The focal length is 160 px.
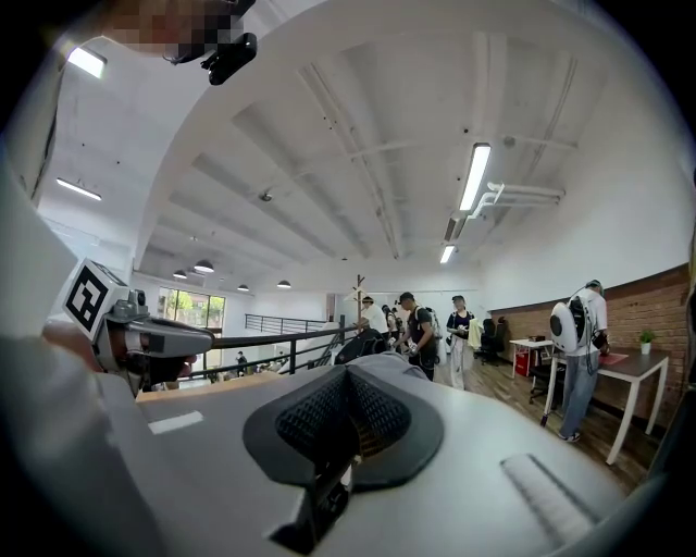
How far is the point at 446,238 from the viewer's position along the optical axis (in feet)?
10.201

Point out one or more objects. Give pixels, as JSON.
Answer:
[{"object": "garment", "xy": [389, 362]}]

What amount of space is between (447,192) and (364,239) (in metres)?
2.968

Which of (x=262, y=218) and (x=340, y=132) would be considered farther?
(x=262, y=218)

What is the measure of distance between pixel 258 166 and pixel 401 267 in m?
5.336

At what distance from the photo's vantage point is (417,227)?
13.440 ft

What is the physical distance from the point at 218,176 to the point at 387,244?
15.704 ft

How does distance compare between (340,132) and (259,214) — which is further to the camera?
(259,214)

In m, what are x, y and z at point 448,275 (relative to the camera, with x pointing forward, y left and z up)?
(5.196, -3.504, 0.239)

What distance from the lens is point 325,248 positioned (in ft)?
20.516

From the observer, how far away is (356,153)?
169.6cm

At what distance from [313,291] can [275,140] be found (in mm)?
5716

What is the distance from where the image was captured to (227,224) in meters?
4.187

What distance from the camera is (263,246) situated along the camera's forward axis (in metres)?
5.855

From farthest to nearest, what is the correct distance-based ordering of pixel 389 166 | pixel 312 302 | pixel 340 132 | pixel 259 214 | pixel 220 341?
pixel 312 302
pixel 259 214
pixel 389 166
pixel 340 132
pixel 220 341

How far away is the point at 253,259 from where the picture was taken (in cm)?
668.7

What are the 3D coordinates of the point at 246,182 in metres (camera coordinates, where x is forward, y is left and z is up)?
(2.838, 2.121, 2.112)

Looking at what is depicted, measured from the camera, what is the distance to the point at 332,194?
126.07 inches
